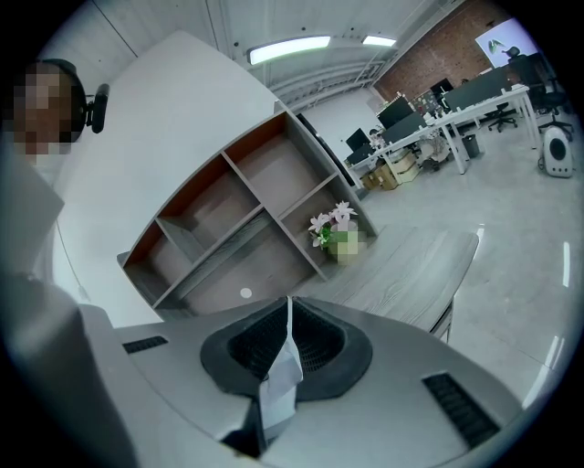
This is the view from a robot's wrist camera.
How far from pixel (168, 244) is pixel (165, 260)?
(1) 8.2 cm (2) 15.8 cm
(1) 8.2 cm
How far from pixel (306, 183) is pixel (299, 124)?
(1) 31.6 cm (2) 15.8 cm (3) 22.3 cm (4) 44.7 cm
(3) 22.3 cm
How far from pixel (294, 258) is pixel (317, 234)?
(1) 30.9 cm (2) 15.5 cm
(2) 15.5 cm
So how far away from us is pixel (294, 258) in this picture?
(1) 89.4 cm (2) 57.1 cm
(2) 57.1 cm
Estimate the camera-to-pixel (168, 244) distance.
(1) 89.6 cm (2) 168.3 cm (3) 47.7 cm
(3) 47.7 cm
